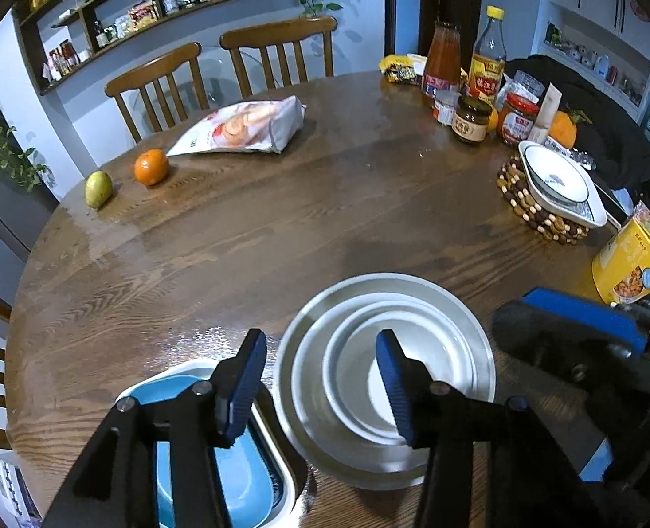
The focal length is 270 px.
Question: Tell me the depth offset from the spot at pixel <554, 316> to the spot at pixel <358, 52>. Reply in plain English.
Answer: Close to 44.0 inches.

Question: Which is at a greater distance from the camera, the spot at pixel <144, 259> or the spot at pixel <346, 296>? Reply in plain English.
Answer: That would be the spot at pixel <144, 259>.

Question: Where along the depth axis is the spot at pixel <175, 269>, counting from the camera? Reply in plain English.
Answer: It's roughly 10.7 inches from the lens.

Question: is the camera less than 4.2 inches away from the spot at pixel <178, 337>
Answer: No.

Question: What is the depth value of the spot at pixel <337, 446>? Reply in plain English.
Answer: Roughly 5.0 inches.

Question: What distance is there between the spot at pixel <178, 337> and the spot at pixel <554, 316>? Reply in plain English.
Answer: It's about 10.8 inches.

